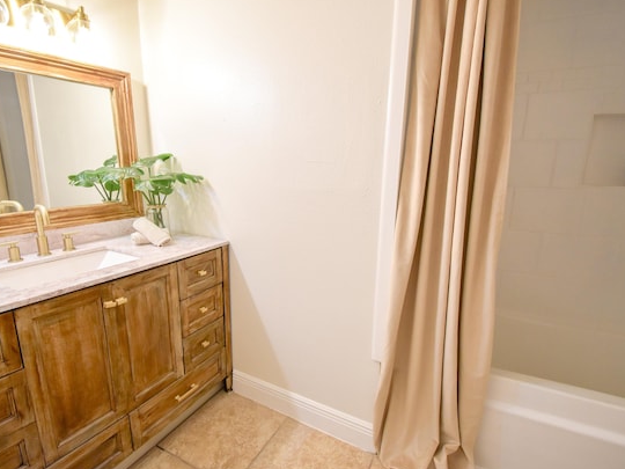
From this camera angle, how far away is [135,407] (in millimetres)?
1271

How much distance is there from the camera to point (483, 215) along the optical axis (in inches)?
44.7

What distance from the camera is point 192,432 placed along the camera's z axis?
1530 millimetres

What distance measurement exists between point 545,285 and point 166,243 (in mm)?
2198

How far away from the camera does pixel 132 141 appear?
173 centimetres

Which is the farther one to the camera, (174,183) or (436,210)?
(174,183)

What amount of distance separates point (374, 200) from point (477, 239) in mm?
398

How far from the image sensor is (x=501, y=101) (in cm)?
108

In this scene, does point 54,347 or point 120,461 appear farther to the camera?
point 120,461

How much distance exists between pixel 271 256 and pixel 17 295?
0.96m

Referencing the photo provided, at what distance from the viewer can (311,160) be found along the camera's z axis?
1.39 meters

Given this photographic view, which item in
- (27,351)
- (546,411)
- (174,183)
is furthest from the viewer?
(174,183)

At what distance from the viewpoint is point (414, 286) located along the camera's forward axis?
4.14 feet

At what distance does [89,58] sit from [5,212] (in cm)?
85

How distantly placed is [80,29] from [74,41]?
62mm

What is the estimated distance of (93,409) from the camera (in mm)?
1112

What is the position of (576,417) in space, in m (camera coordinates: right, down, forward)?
(0.95, 0.66, 1.17)

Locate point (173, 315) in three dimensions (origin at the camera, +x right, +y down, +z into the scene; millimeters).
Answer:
(-641, 371, 1392)

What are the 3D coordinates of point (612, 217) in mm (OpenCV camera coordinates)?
(1622, -93, 1783)

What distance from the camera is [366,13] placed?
119cm

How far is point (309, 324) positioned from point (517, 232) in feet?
4.64

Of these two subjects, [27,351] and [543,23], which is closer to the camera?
[27,351]

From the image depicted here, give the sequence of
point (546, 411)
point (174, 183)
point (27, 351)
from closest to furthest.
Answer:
1. point (27, 351)
2. point (546, 411)
3. point (174, 183)
